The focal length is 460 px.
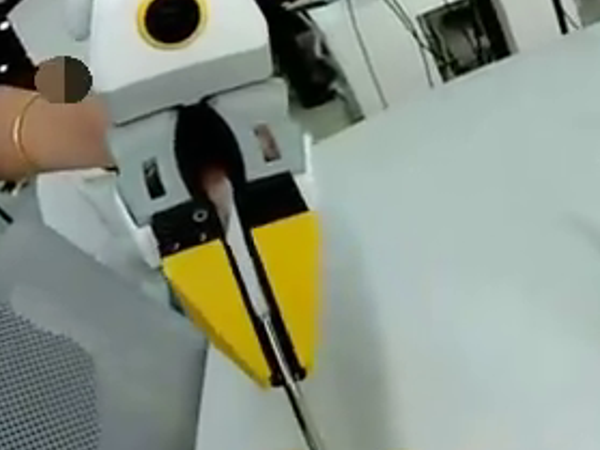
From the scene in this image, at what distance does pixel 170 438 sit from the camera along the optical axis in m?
0.270

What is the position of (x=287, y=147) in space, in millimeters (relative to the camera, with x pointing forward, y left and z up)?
(170, 5, 29)

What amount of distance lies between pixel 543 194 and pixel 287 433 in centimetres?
21.9

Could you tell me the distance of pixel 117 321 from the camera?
29.7 cm

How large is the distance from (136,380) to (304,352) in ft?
0.673

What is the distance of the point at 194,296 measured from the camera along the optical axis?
12.9 centimetres

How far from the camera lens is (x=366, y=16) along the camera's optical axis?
5.778ft

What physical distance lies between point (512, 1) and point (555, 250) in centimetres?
196.6

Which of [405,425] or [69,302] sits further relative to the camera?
[69,302]

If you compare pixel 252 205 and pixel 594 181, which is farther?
pixel 594 181

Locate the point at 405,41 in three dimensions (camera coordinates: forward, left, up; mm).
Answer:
(1787, -437, 778)

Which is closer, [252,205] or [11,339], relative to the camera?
[252,205]

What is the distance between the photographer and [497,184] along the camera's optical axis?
30.7cm

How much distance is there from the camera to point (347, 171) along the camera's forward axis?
0.449 meters

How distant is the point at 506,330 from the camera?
205mm

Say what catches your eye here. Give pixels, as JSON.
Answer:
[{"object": "cotter pin", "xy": [310, 431]}]

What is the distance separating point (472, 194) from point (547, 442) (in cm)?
20.0

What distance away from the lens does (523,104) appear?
1.273 ft
